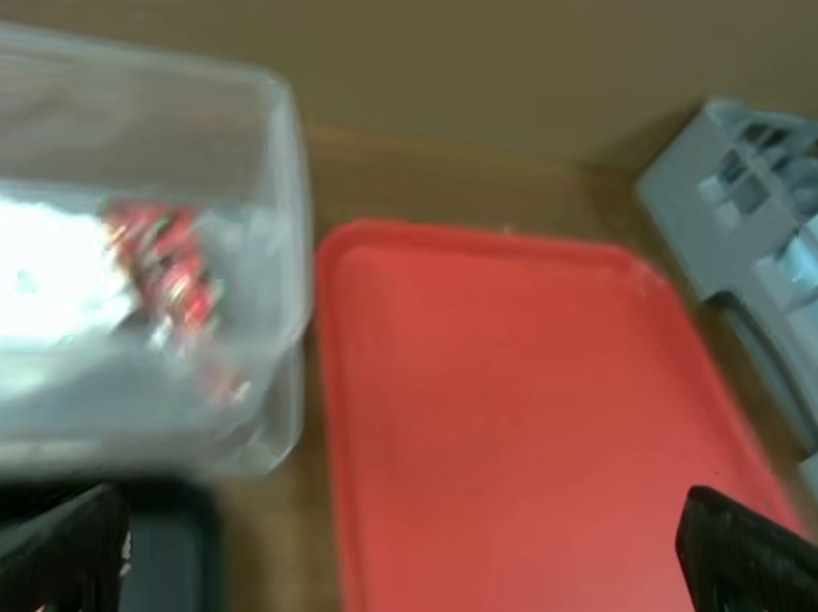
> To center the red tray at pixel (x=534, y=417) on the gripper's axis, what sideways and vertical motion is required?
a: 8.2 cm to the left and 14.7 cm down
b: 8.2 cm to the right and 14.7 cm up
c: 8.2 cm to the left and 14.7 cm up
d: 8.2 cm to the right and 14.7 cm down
d
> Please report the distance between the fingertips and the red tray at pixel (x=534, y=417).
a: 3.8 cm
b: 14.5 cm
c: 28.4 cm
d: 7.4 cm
c
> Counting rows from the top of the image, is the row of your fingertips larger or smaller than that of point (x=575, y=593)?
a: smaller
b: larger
a
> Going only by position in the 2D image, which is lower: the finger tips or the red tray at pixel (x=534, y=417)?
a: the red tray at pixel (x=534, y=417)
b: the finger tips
b
